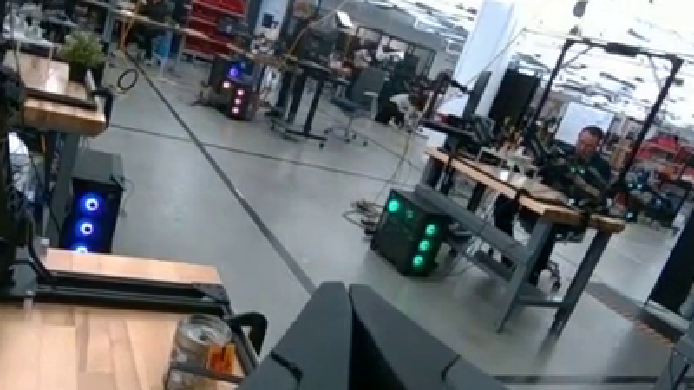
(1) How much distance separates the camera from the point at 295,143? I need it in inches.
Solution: 256.7 in.
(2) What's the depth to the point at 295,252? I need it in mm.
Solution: 3724 mm.
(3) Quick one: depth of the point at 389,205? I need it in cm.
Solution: 429.2 cm.
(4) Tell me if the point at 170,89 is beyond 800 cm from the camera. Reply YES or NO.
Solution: NO.
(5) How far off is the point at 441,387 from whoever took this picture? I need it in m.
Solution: 0.067 m.
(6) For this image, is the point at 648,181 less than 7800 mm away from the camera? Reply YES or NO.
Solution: YES.
